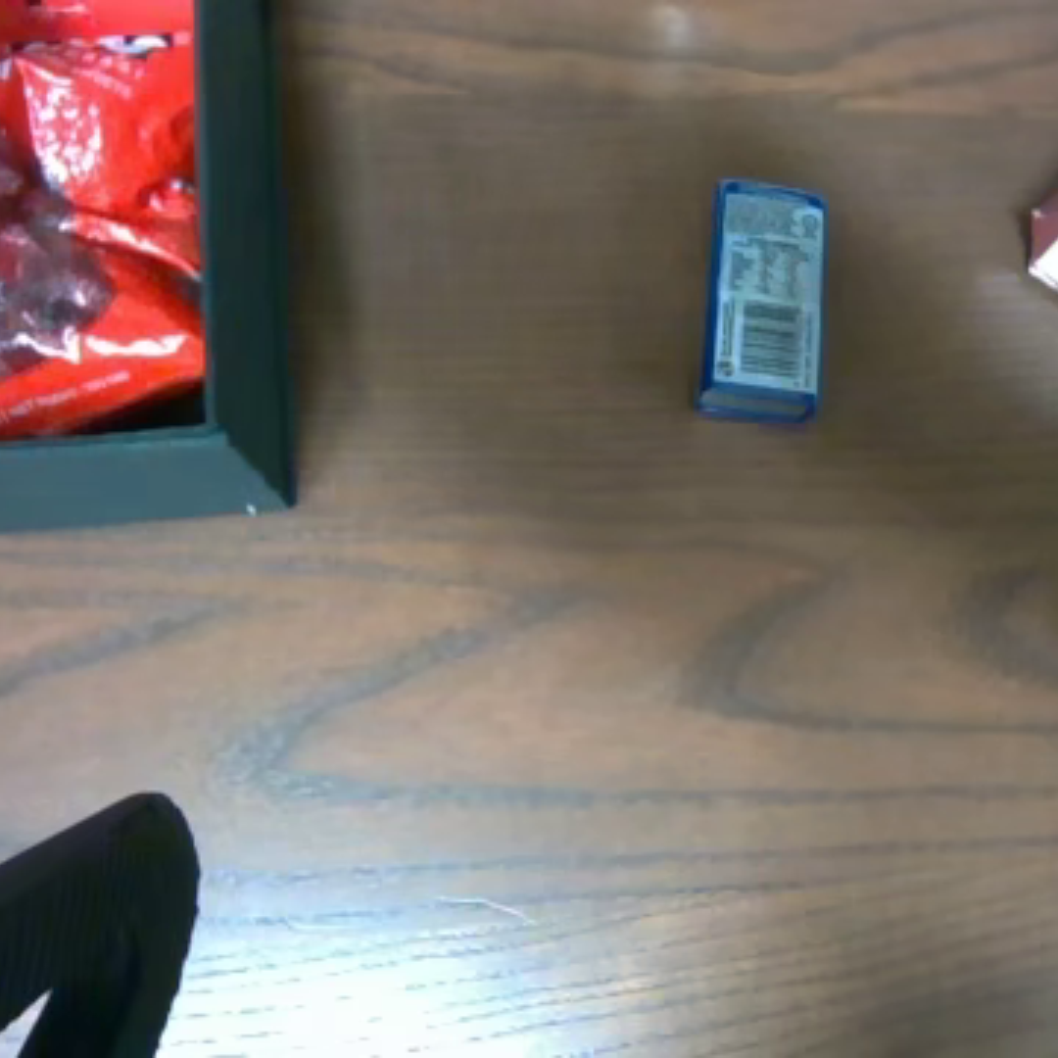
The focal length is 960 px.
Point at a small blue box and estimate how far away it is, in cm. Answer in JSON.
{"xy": [759, 386], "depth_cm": 30.7}
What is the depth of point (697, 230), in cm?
34.2
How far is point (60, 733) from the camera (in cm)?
27.3
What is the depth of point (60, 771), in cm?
27.1
